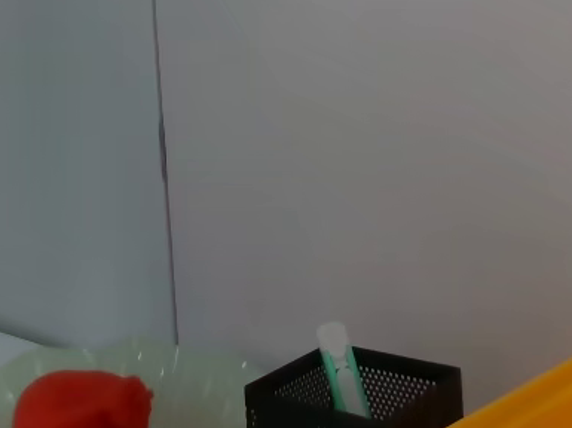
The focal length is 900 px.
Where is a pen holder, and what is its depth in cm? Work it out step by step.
Pixel: (294, 424)
Opposite edges: (247, 407), (462, 407)
Size in the image = 462 - 247 = 215 px
Actual size ≈ 9.7 cm
Depth = focal length · actual size / size in the image = 900 · 9.7 / 215 = 40.6 cm
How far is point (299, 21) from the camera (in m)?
0.582
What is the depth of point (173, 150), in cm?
68.0
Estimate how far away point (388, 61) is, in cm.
53.9
